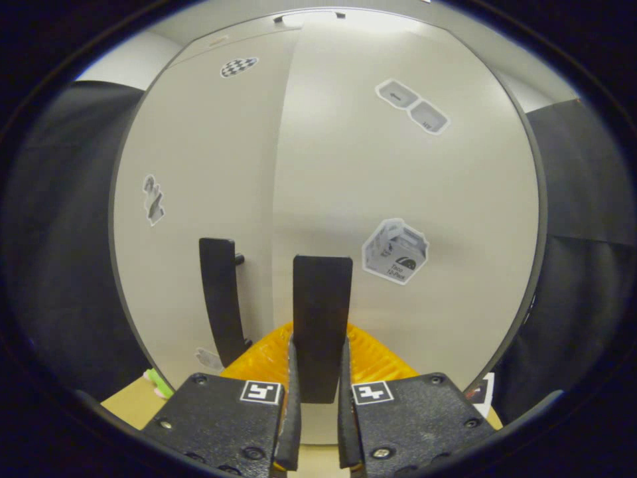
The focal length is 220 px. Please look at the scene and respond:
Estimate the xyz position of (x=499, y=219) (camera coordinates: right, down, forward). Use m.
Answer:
(0.155, -0.020, 0.133)

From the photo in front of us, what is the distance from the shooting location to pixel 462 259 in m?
0.14

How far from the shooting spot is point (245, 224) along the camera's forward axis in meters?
0.17

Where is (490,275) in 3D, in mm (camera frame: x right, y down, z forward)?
(151, 35, 140)

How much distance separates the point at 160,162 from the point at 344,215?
0.679 feet

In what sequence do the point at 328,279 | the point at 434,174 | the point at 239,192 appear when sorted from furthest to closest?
the point at 239,192, the point at 434,174, the point at 328,279

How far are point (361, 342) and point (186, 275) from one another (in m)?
0.18

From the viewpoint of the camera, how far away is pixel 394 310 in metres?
0.15

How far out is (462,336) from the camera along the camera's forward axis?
149 mm

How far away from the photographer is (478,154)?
0.418ft

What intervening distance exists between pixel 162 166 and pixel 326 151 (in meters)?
0.18

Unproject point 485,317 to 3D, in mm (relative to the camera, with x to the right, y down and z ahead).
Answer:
(161, 83, 145)

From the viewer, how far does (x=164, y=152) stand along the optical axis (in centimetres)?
17.1

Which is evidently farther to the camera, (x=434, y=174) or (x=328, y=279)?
(x=434, y=174)

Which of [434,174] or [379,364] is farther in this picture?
[434,174]

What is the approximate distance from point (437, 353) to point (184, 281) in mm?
266

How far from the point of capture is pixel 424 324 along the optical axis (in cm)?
15.0

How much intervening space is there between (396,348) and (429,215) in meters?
0.13

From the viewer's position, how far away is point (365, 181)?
0.463 ft

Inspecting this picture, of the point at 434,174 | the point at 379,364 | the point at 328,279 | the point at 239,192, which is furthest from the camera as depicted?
the point at 239,192

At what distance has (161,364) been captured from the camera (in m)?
0.23

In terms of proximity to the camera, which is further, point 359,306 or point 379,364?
point 359,306

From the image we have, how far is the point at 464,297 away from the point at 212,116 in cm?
30.2
